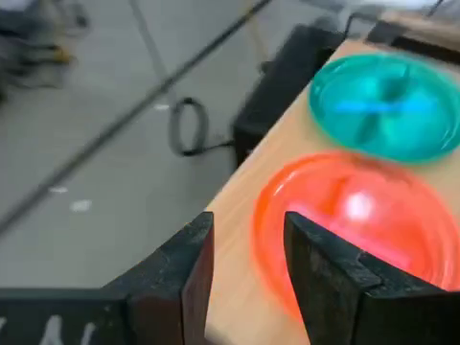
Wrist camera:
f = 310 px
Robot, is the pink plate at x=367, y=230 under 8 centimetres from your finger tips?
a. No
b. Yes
a
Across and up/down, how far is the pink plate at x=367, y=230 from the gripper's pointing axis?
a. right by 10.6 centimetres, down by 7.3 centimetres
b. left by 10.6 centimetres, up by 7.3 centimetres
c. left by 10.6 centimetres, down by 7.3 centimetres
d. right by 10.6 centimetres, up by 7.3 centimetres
a
